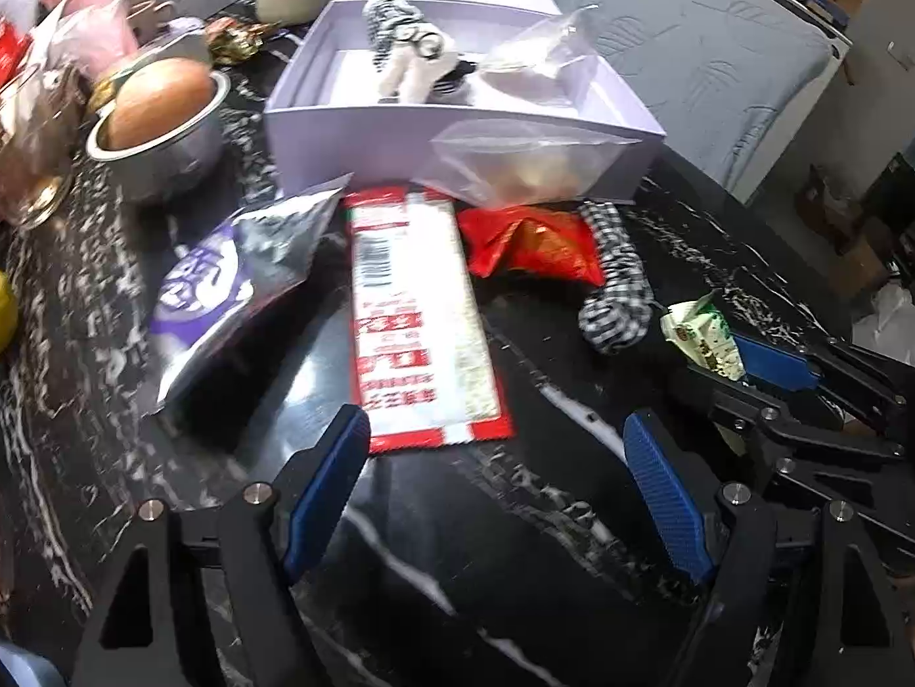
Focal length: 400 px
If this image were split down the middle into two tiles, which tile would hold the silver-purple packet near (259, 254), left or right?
left

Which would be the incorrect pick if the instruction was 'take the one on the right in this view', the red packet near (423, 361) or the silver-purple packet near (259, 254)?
the silver-purple packet

